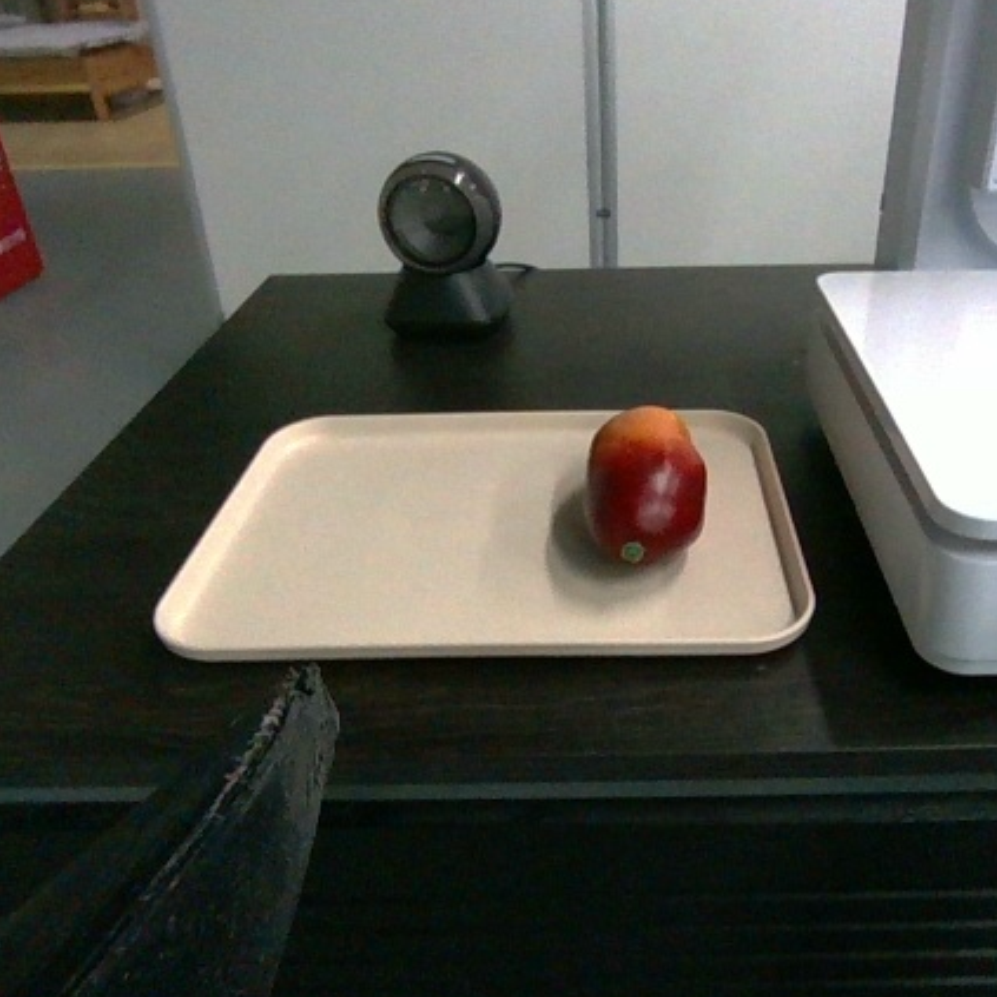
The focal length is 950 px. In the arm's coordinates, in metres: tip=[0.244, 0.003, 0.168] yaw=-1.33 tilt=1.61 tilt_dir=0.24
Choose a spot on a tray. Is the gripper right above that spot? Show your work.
Tray: pixel (373, 533)
Where the gripper would land: below the image
Gap right in the image ~ -0.138 m
Gap up in the image ~ 0.350 m
Image right, in the arm's axes = (cos(yaw), sin(yaw)) = (cos(-1.33), sin(-1.33)) = (0.238, -0.971)
Image up, in the arm's axes = (-sin(yaw), cos(yaw)) = (0.971, 0.238)
Move = gap right * image right + gap up * image up = -0.138 * (0.238, -0.971) + 0.350 * (0.971, 0.238) = (0.307, 0.217) m
Goal = tip + move = (0.244, 0.003) + (0.307, 0.217) = (0.551, 0.220) m
Length of the move = sqrt(0.307**2 + 0.217**2) = 0.376 m
Lined up (within 0.02 m)? 0.376 >= 0.02, so no
